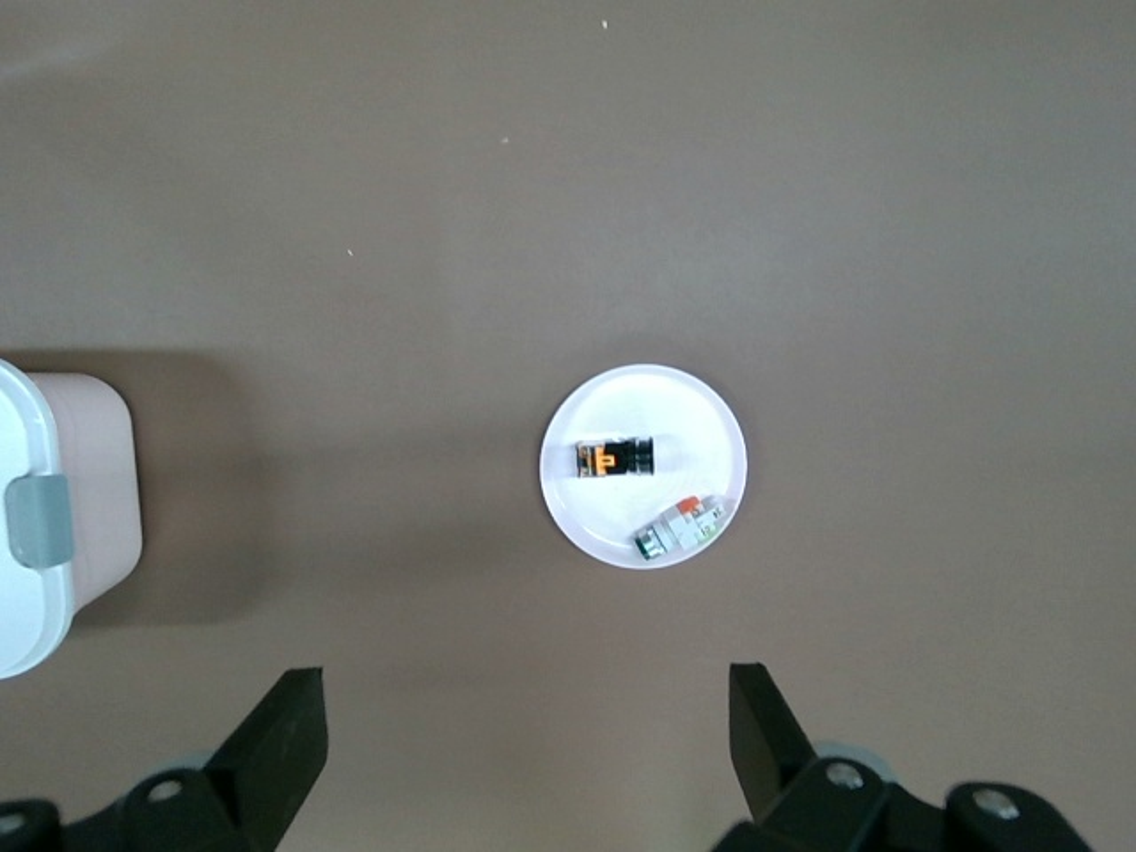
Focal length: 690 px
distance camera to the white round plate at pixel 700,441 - 24 inches
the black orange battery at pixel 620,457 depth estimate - 23 inches
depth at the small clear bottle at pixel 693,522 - 24 inches
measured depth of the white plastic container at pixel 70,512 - 19 inches
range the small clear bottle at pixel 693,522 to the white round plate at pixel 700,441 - 3 inches
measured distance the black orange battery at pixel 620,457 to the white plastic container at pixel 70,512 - 16 inches
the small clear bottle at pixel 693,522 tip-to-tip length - 3 inches
